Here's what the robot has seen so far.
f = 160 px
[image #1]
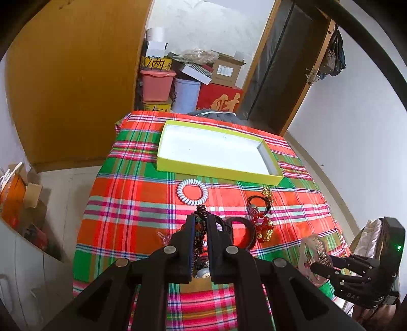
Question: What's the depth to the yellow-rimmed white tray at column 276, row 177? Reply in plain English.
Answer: Looks like 12.6in.

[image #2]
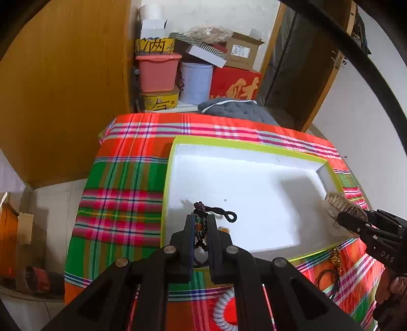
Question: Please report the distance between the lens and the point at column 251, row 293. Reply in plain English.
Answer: The depth is 1.7in.

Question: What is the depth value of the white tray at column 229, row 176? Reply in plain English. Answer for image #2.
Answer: 8.0in, roughly.

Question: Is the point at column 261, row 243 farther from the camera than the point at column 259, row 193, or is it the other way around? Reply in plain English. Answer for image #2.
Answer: the point at column 259, row 193

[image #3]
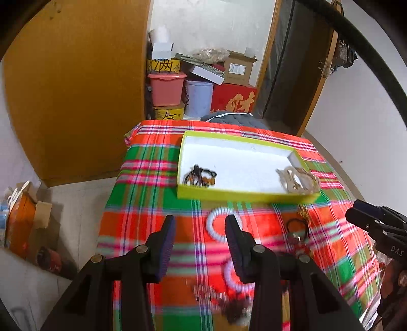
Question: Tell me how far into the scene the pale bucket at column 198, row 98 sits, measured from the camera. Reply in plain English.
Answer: The camera is 36.5in from the pale bucket at column 198, row 98.

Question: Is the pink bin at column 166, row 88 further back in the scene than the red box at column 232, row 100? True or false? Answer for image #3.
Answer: false

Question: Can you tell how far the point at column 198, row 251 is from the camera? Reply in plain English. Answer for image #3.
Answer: Somewhere near 7.4in.

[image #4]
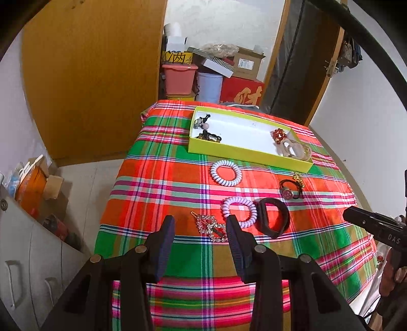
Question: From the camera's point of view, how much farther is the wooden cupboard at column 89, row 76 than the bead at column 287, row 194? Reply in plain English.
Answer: About 8.5in.

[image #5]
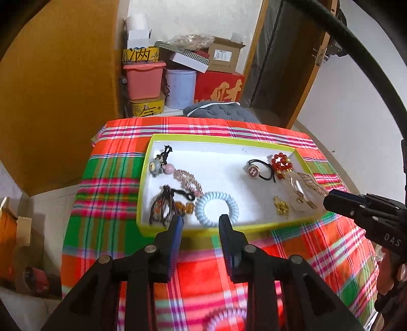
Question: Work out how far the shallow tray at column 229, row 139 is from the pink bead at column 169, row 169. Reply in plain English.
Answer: Roughly 4.5in in a straight line.

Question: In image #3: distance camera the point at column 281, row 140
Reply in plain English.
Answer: The depth is 17.1in.

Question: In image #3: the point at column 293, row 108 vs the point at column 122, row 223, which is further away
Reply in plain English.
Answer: Probably the point at column 293, row 108.

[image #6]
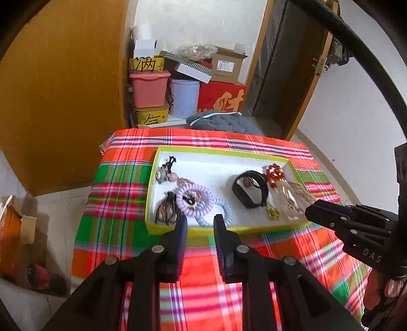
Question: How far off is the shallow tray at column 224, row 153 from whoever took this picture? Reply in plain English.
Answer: It's about 11.5in away.

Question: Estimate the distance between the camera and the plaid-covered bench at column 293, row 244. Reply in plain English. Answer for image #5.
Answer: It's about 7.1in away.

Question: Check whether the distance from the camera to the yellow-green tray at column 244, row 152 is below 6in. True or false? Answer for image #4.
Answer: false

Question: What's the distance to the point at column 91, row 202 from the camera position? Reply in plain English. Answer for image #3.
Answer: 28.4in from the camera.

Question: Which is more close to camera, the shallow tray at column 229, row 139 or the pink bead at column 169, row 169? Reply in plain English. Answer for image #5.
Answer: Going with the pink bead.

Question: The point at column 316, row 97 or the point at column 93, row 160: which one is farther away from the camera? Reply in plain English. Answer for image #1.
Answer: It's the point at column 316, row 97.

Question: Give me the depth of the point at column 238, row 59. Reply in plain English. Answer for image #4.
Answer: Estimated at 34.8in.

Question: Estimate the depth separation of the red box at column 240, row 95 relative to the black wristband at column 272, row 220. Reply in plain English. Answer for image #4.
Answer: 36.1in, approximately.

